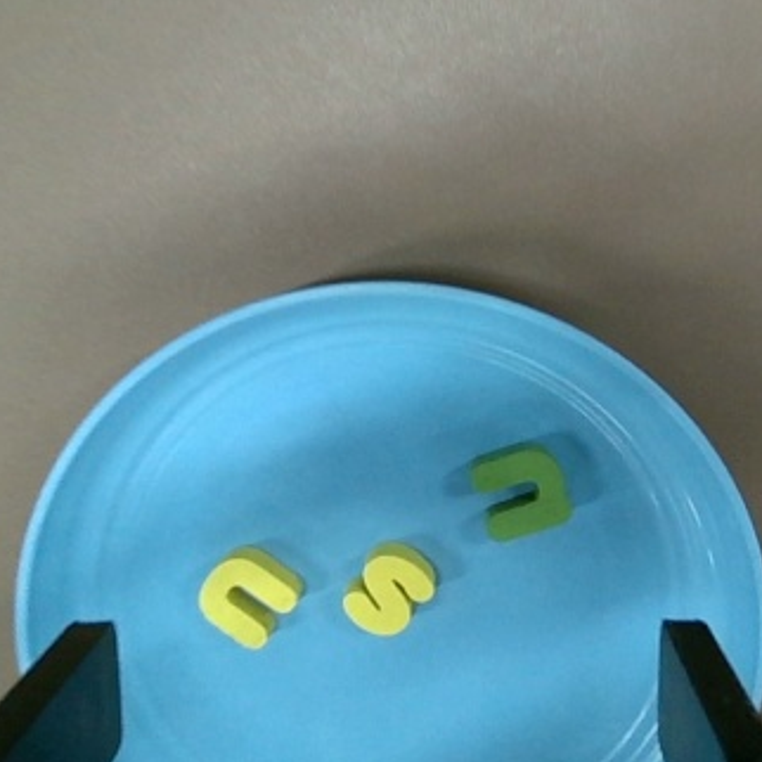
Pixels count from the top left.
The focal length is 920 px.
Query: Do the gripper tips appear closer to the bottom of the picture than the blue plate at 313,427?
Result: Yes.
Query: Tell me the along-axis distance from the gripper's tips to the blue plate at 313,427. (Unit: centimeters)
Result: Approx. 8.3 centimeters.
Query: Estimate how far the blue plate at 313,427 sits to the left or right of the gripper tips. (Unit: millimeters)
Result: Probably 26 millimeters left.
